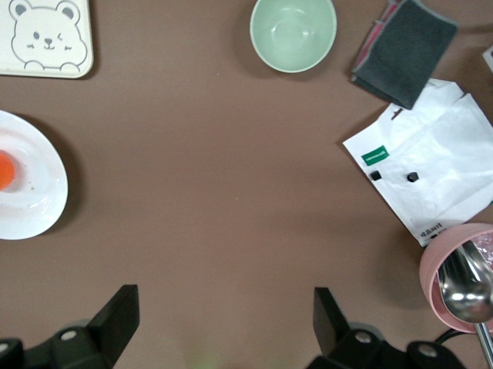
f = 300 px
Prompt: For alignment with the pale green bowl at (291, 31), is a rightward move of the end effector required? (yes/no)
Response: Yes

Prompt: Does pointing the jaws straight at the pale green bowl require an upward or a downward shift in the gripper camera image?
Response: up

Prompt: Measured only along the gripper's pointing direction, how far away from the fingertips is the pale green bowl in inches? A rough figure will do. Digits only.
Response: 13

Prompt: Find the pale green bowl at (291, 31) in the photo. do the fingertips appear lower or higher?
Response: Lower

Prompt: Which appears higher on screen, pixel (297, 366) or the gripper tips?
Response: The gripper tips

